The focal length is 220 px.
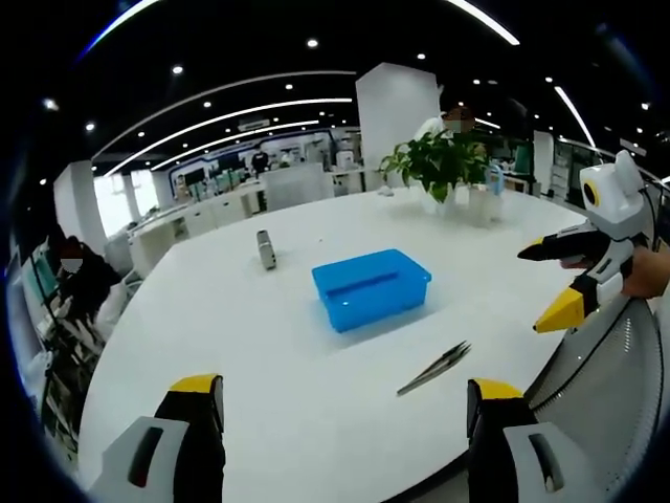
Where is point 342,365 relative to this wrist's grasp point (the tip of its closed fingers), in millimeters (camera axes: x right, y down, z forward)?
(-8, 67, 153)

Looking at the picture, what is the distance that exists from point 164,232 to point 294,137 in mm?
3156

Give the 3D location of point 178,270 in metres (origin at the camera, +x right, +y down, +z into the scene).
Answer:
(-0.564, 0.009, 0.590)

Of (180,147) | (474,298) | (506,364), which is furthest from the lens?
(180,147)

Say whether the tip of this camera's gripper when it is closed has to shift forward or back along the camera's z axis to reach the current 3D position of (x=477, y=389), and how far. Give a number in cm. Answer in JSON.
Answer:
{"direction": "back", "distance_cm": 3.7}

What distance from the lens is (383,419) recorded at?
0.644 ft

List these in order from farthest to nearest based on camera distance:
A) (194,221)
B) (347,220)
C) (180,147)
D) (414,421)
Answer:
1. (180,147)
2. (194,221)
3. (347,220)
4. (414,421)

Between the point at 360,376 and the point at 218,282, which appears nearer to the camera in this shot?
the point at 360,376

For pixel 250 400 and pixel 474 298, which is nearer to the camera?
pixel 250 400

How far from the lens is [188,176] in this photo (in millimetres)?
3450

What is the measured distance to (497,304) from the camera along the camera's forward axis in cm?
32.0

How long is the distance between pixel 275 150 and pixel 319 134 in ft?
3.288

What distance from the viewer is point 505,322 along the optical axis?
0.282 m

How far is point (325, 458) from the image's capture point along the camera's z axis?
0.162m

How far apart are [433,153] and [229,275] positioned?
704 millimetres

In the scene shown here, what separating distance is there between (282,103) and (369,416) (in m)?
4.489

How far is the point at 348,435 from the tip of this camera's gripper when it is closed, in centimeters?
13.6

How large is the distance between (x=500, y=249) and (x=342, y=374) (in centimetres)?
50.4

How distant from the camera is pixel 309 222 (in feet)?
2.614

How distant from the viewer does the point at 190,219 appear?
2.057 m

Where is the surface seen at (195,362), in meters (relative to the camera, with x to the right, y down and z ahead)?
(-0.246, 0.153, 0.276)

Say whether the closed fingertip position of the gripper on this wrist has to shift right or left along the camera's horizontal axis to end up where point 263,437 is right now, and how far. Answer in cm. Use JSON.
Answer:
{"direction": "left", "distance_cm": 9.6}

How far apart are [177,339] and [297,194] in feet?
4.786

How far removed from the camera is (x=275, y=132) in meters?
3.915

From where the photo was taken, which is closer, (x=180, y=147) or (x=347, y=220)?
(x=347, y=220)

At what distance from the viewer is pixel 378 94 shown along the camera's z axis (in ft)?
7.691

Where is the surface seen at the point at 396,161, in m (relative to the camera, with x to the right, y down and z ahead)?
(0.179, -0.379, 0.711)
